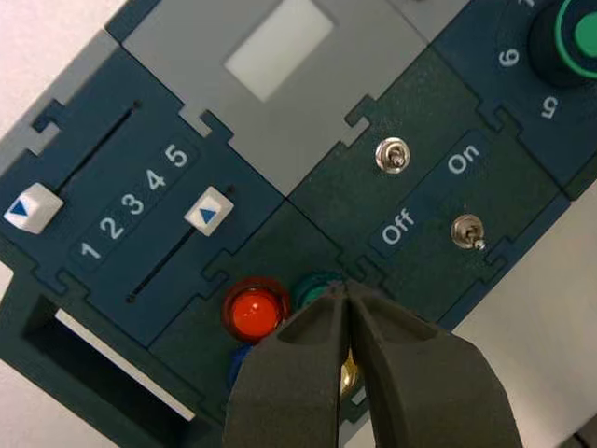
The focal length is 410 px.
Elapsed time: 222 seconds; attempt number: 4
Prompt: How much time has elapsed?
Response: 222 seconds

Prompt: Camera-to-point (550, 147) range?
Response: 19.3 centimetres

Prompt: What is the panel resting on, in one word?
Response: Tabletop

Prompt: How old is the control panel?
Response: Can't tell from the photo

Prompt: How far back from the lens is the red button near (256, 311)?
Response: 18.7 centimetres

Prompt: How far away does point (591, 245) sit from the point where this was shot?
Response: 28.9 centimetres

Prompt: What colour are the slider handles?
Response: White with blue triangles

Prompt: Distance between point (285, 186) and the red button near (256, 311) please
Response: 5.9 centimetres

